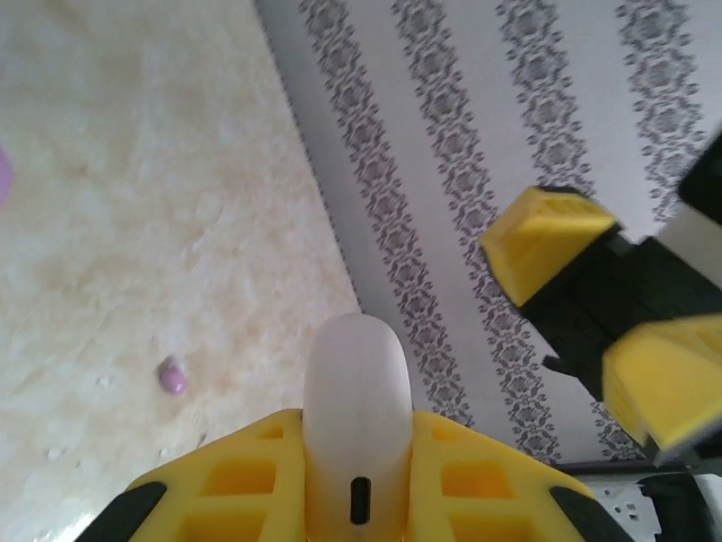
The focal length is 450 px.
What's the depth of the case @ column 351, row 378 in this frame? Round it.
around 8 centimetres
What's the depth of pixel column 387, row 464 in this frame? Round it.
around 7 centimetres
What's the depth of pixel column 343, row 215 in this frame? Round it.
around 76 centimetres
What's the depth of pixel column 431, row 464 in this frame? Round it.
around 7 centimetres
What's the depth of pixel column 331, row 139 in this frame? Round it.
around 73 centimetres
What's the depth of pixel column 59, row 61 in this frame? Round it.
around 32 centimetres
